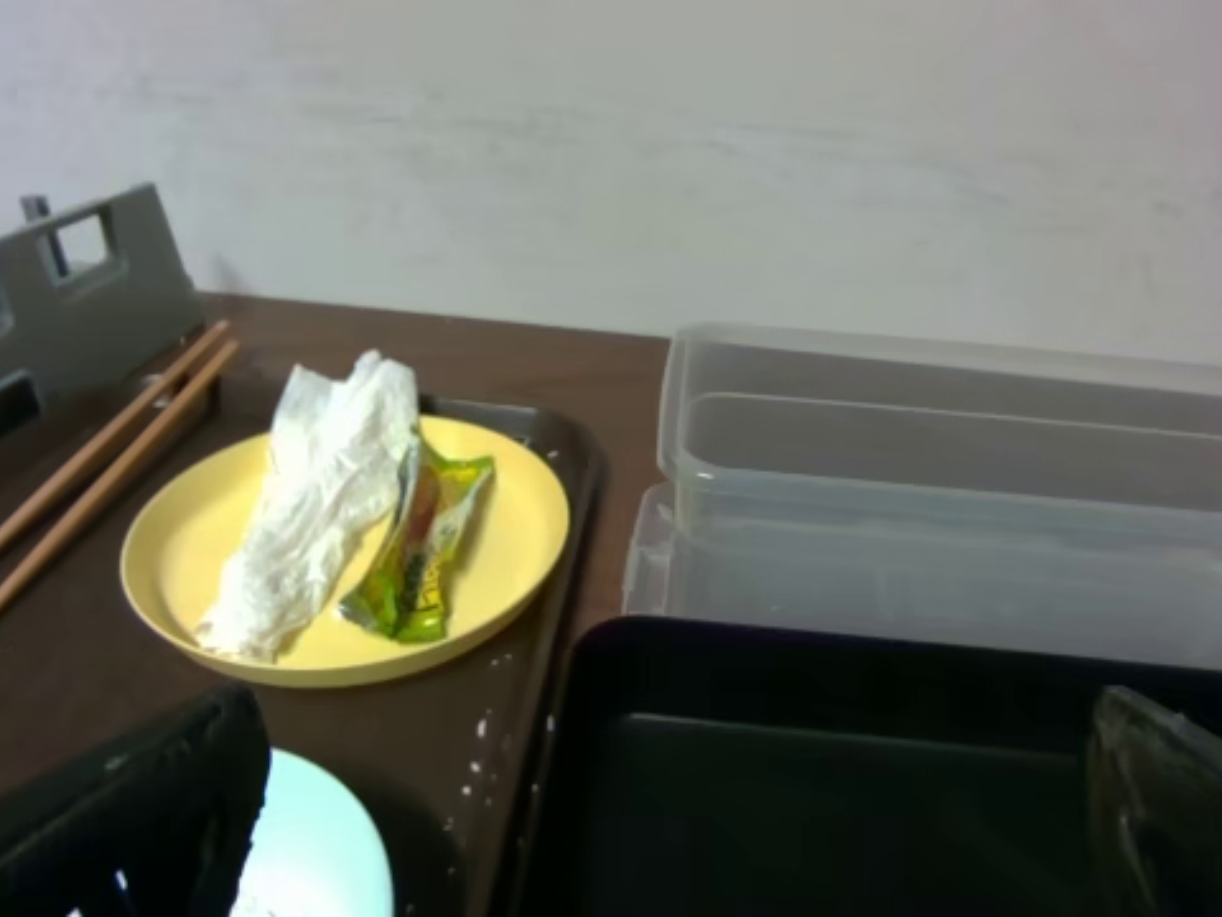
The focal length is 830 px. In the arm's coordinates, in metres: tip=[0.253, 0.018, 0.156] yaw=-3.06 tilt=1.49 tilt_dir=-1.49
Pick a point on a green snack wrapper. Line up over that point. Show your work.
Green snack wrapper: at (395, 602)
Going straight down, the gripper lands: below the image
Error right in the image ~ -0.103 m
Error up in the image ~ 0.195 m
Image right, in the arm's axes = (cos(yaw), sin(yaw)) = (cos(-3.06), sin(-3.06)) = (-0.997, -0.082)
Image up, in the arm's axes = (-sin(yaw), cos(yaw)) = (0.082, -0.997)
Move = error right * image right + error up * image up = -0.103 * (-0.997, -0.082) + 0.195 * (0.082, -0.997) = (0.119, -0.186) m
Target = tip + move = (0.253, 0.018) + (0.119, -0.186) = (0.372, -0.168) m
Length of the move = sqrt(0.119**2 + (-0.186)**2) = 0.221 m
Lined up before the move (within 0.02 m)? 0.221 >= 0.02, so no
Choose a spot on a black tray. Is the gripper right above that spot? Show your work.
Black tray: at (798, 775)
Going straight down, the gripper lands: below the image
Error right in the image ~ 0.053 m
Error up in the image ~ 0.132 m
Image right, in the arm's axes = (cos(yaw), sin(yaw)) = (cos(-3.06), sin(-3.06)) = (-0.997, -0.082)
Image up, in the arm's axes = (-sin(yaw), cos(yaw)) = (0.082, -0.997)
Move = error right * image right + error up * image up = 0.053 * (-0.997, -0.082) + 0.132 * (0.082, -0.997) = (-0.042, -0.136) m
Target = tip + move = (0.253, 0.018) + (-0.042, -0.136) = (0.211, -0.118) m
Length of the move = sqrt((-0.042)**2 + (-0.136)**2) = 0.142 m
Lined up (within 0.02 m)? 0.142 >= 0.02, so no
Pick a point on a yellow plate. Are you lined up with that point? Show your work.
Yellow plate: at (179, 546)
Going straight down, the gripper lands: below the image
Error right in the image ~ -0.207 m
Error up in the image ~ 0.227 m
Image right, in the arm's axes = (cos(yaw), sin(yaw)) = (cos(-3.06), sin(-3.06)) = (-0.997, -0.082)
Image up, in the arm's axes = (-sin(yaw), cos(yaw)) = (0.082, -0.997)
Move = error right * image right + error up * image up = -0.207 * (-0.997, -0.082) + 0.227 * (0.082, -0.997) = (0.225, -0.209) m
Target = tip + move = (0.253, 0.018) + (0.225, -0.209) = (0.478, -0.191) m
Length of the move = sqrt(0.225**2 + (-0.209)**2) = 0.307 m
Lined up (within 0.02 m)? 0.307 >= 0.02, so no
